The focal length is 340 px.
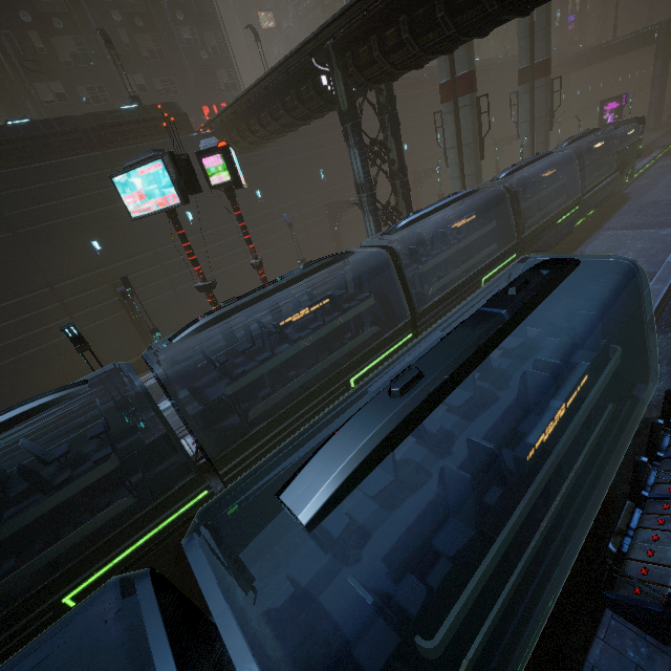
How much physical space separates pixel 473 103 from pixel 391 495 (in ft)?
75.6

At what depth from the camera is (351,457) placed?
3242 mm

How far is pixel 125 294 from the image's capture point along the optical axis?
18.5 metres

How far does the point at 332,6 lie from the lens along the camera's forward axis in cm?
5447

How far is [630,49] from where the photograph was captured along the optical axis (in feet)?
144

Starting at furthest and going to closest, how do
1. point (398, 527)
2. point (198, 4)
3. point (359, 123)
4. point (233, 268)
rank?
point (198, 4) > point (233, 268) > point (359, 123) > point (398, 527)

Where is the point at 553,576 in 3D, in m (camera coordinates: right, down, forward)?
(2.88, 3.19, 4.45)

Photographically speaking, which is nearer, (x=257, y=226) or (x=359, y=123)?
(x=359, y=123)

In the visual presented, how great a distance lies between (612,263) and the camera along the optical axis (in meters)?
6.17

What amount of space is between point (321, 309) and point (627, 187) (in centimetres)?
3580

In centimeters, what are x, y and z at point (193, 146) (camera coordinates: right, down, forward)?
(-954, -1271, 2253)

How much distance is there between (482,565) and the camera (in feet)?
11.6

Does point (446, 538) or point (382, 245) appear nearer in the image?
point (446, 538)

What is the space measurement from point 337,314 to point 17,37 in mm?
31772

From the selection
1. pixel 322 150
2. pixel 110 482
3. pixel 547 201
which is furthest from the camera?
pixel 322 150

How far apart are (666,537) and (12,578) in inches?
472

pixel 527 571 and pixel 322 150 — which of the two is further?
pixel 322 150

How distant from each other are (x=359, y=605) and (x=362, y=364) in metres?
7.62

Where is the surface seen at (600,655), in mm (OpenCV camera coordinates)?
(4118, 4982, 5219)

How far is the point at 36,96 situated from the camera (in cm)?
2405

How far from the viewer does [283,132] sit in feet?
65.5

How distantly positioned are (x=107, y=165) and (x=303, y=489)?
953 inches

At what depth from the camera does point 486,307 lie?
16.3ft
